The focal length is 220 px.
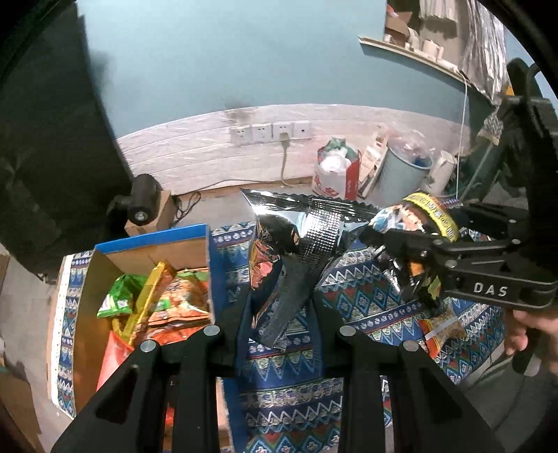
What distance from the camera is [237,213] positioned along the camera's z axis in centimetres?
93.3

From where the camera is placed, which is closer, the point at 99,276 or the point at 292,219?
the point at 292,219

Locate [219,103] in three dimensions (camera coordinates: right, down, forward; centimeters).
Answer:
(-21.4, -48.7, 66.8)

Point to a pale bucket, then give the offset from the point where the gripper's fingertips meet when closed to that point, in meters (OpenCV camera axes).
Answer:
[401,174], offset (0.544, -0.298, 0.669)

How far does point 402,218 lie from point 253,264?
0.384ft

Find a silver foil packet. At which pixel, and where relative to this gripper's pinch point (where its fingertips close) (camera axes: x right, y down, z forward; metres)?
(296, 244), offset (0.008, -0.031, -0.048)

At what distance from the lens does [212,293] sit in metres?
0.224

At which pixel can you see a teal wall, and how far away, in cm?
(244,52), 52.4 cm

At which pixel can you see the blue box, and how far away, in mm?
[213,275], 249 mm

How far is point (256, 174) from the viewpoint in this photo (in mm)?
967

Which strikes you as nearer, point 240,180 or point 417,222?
point 417,222

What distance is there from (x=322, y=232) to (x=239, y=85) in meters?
0.778

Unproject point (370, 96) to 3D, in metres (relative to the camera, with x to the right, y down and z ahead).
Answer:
(0.391, -0.584, 0.700)

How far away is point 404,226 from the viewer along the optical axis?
14.0 centimetres

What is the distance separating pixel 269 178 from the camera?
3.276 feet

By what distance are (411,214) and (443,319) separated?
10.14 inches

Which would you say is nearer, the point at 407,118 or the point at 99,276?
the point at 99,276

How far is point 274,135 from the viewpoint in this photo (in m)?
0.815

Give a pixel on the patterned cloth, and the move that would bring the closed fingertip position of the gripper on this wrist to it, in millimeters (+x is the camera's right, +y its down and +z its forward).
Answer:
(286,387), offset (12, 169, 102)

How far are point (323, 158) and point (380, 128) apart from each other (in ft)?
1.123

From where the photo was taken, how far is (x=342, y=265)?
36.7cm

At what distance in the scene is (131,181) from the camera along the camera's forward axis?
0.786 m
